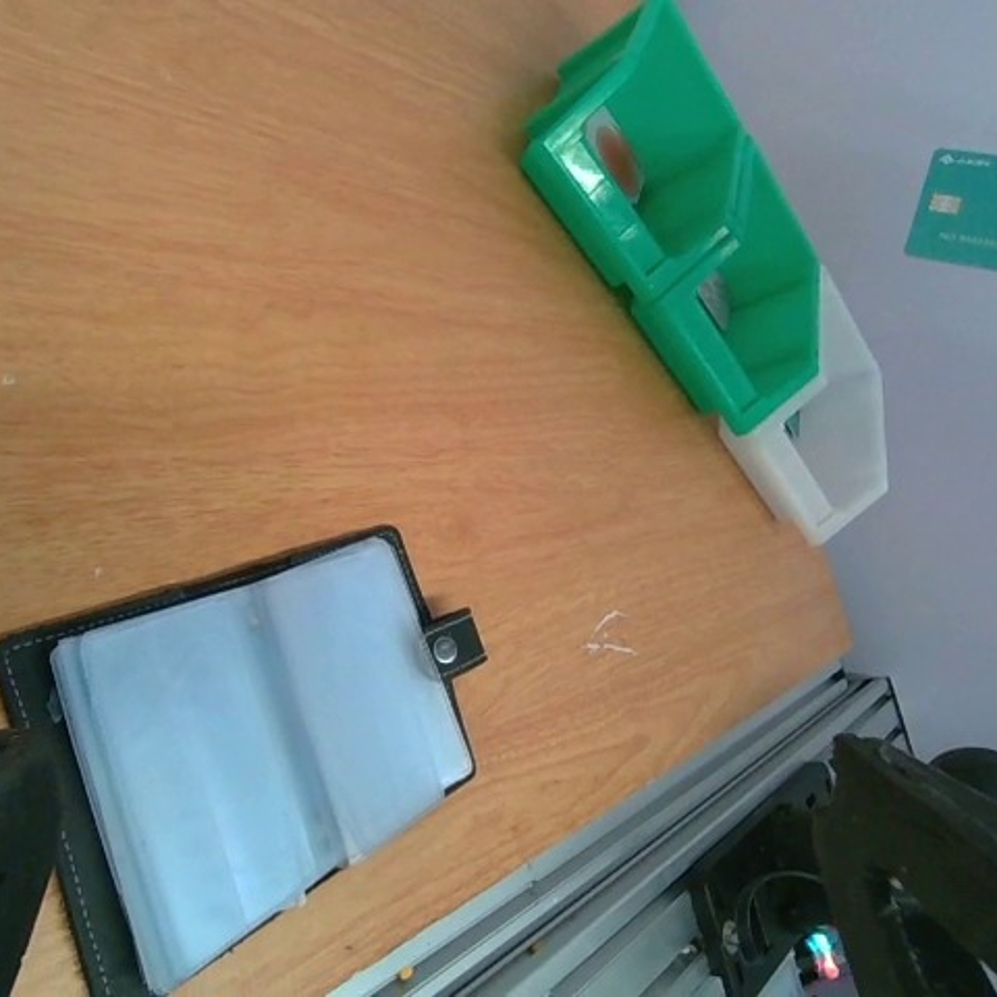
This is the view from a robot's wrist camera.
(1) In this picture, the card holder @ [316, 634] is left of the gripper or right?
Solution: Left.
(2) Would the hand remain short of the teal VIP card following a 5.8 inches forward move along its axis? Yes or no?
Solution: Yes.
(3) From the fingertips, how far forward (along the gripper axis) is the card holder @ [316, 634], in inches?
Solution: 6.0 inches.
(4) How far must I translate sideways so my jaws align with the teal VIP card, in inches?
Solution: Right 8.8 inches.
